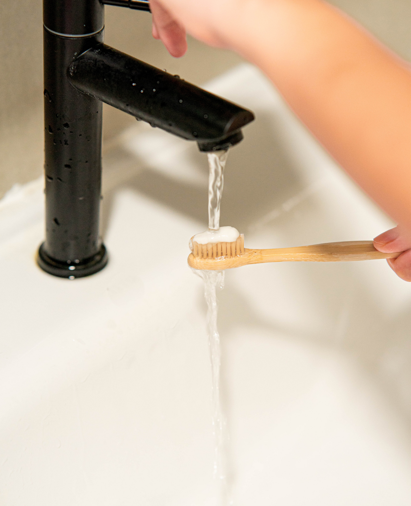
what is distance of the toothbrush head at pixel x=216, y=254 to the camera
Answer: Depth: 0.555 m.
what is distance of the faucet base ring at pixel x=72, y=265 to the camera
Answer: Depth: 0.646 m.
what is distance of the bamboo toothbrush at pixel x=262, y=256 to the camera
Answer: Depth: 0.565 m.
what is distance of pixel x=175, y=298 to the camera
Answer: Depth: 0.672 m.
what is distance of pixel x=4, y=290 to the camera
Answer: Depth: 0.630 m.
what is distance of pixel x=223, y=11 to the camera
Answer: Depth: 0.462 m.
